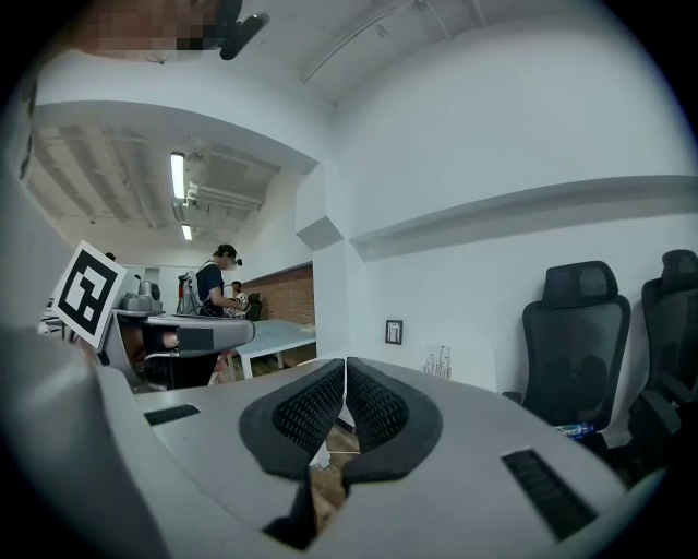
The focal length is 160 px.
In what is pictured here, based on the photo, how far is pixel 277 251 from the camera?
203.6 centimetres

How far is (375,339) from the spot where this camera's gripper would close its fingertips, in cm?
110.4

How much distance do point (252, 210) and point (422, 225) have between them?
11.579 ft

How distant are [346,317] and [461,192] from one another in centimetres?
97.3

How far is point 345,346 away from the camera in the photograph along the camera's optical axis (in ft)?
3.564

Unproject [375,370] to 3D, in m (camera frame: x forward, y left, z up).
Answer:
(0.090, -0.016, -0.056)

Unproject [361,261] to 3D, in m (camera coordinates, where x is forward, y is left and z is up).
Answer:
(1.215, -0.096, 0.116)

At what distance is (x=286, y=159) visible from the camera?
1072 millimetres

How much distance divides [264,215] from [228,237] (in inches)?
110.70

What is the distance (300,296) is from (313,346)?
1.959ft

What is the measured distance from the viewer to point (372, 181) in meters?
0.978

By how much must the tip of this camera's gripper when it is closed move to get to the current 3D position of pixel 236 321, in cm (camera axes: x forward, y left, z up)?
(3.5, 10.4, 0.9)

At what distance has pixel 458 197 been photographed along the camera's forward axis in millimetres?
643

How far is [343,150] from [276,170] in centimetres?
167.8

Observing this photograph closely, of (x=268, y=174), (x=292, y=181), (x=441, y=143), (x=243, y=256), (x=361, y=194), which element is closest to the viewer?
(x=441, y=143)

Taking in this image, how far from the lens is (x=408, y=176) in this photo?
0.810 metres

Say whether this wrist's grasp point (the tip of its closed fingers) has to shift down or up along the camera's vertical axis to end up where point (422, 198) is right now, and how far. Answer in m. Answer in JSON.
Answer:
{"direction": "up", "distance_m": 0.463}

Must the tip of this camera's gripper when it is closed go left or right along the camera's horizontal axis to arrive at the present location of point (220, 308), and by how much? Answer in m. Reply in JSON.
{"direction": "left", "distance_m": 0.962}

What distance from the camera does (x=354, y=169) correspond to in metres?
1.081

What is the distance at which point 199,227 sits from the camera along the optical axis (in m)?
3.370

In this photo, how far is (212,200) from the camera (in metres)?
2.285

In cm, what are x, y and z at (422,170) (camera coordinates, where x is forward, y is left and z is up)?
(75.3, -39.8, 57.2)

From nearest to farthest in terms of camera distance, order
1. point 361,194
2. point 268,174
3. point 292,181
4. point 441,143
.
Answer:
point 441,143 → point 361,194 → point 292,181 → point 268,174

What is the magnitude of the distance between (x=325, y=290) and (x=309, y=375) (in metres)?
1.182

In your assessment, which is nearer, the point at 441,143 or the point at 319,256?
the point at 441,143

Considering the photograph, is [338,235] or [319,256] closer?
[338,235]
